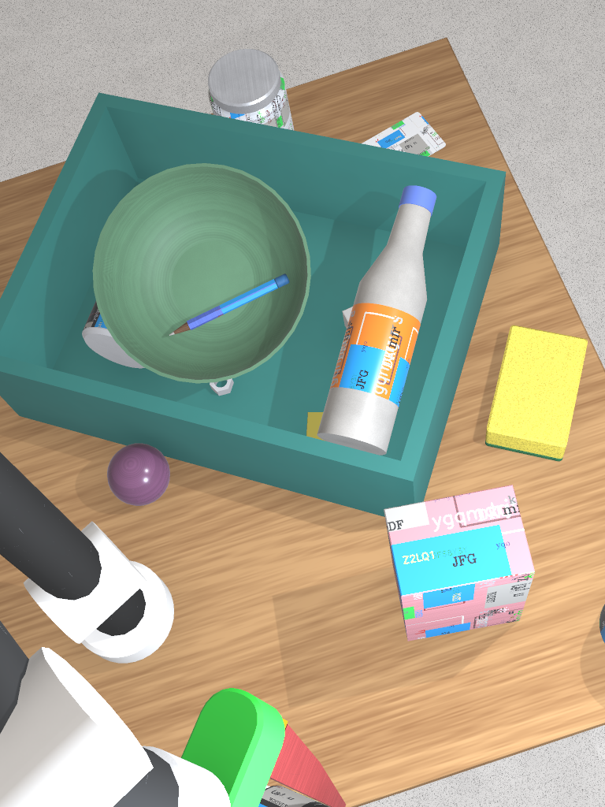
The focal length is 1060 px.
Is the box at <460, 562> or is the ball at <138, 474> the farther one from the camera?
That would be the ball.

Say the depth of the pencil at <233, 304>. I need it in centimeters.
It's about 96.3 cm away.

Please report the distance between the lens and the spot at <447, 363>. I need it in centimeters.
About 87.4 cm from the camera.

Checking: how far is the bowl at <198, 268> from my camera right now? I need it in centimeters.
99.5 cm or so.

